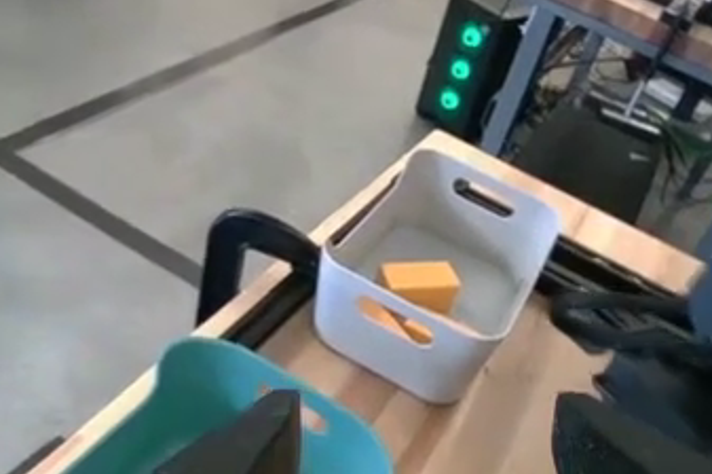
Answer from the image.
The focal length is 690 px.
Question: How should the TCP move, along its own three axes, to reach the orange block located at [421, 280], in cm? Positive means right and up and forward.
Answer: [2.3, -10.7, 41.2]

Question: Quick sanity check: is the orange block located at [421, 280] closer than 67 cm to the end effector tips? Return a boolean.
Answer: True

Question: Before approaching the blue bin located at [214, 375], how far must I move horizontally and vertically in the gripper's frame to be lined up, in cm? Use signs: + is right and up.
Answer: [-10.2, -11.1]

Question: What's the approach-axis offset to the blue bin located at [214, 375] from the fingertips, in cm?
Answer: 25.0

